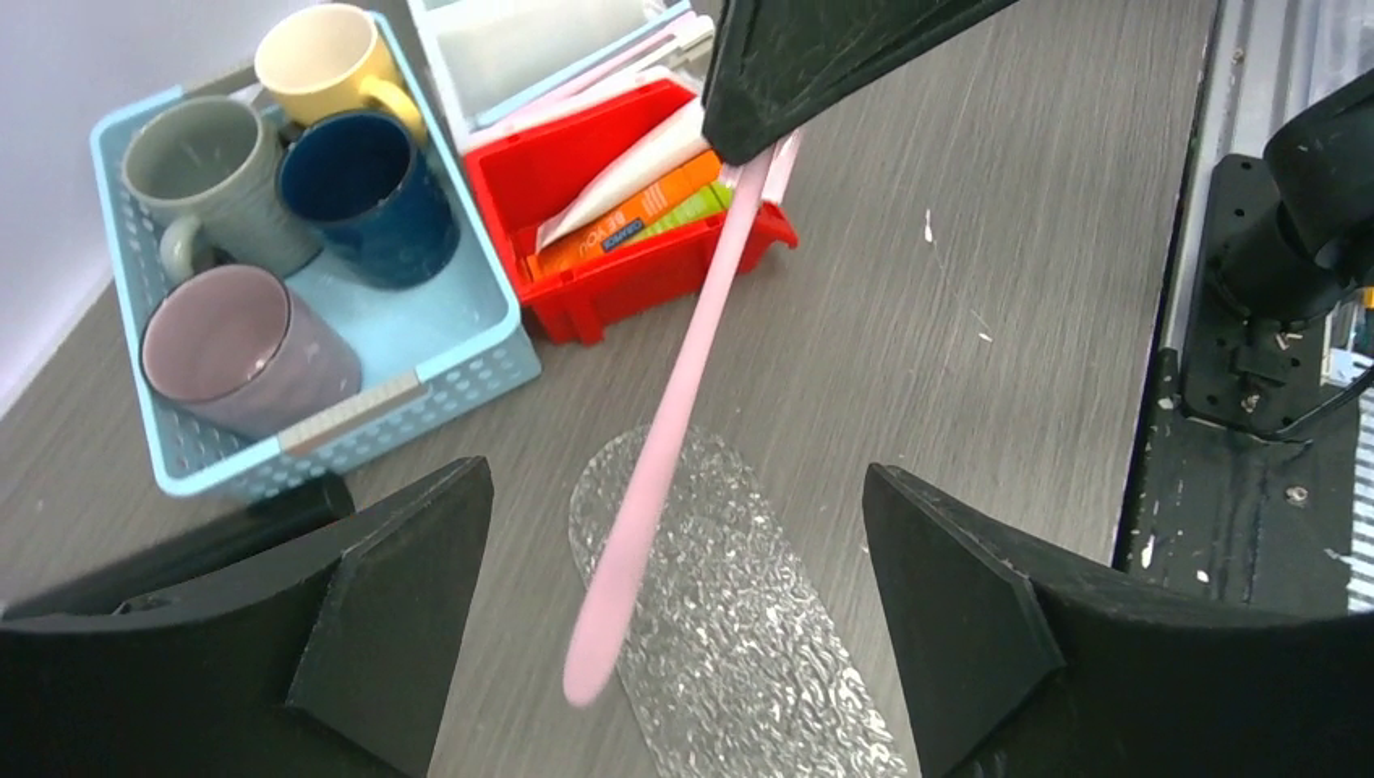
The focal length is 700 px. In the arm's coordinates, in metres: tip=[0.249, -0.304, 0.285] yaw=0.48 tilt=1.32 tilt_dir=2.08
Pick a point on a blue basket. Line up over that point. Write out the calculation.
Blue basket: pixel (441, 323)
Going straight down, the gripper lands at: (735, 629)
Offset right in the image: about -0.194 m
Offset up in the image: about 0.200 m
Image right, in the arm's axes = (cos(yaw), sin(yaw)) = (cos(0.48), sin(0.48)) = (0.887, 0.462)
Image up, in the arm's axes = (-sin(yaw), cos(yaw)) = (-0.462, 0.887)
Move = offset right * image right + offset up * image up = -0.194 * (0.887, 0.462) + 0.200 * (-0.462, 0.887) = (-0.264, 0.088) m
New position = tip + move = (0.249, -0.304) + (-0.264, 0.088) = (-0.015, -0.216) m
Distance to move = sqrt((-0.264)^2 + 0.088^2) = 0.278 m
Lined up before the move (within 0.02 m)? 0.278 >= 0.02, so no
